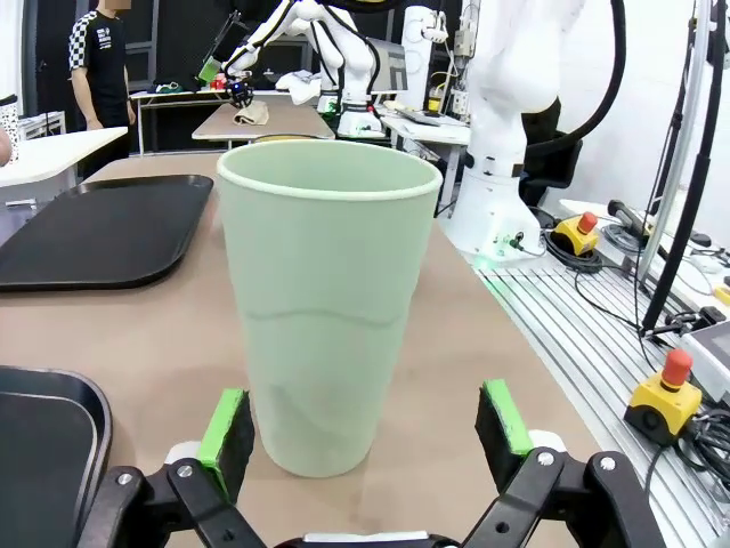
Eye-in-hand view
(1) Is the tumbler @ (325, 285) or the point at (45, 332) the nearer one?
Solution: the tumbler @ (325, 285)
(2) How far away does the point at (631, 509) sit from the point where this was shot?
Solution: 7 cm
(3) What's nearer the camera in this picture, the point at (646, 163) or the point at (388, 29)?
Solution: the point at (646, 163)
